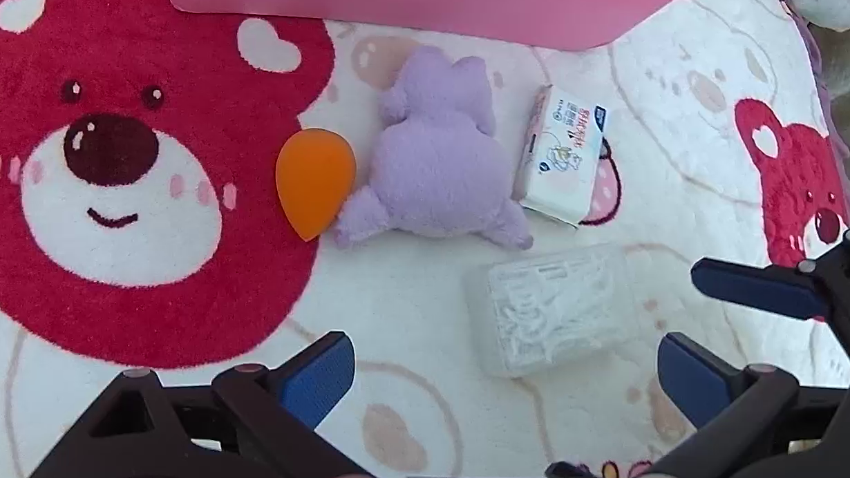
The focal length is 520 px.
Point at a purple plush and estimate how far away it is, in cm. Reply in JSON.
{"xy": [439, 159], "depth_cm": 25.0}
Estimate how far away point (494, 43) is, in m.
0.32
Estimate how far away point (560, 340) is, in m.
0.27
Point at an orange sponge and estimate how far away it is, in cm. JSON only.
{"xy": [312, 183], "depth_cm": 23.0}
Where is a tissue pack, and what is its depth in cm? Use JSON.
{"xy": [564, 152], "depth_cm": 30.6}
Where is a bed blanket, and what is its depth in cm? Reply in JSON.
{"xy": [152, 322], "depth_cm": 19.8}
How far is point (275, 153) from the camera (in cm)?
24.7
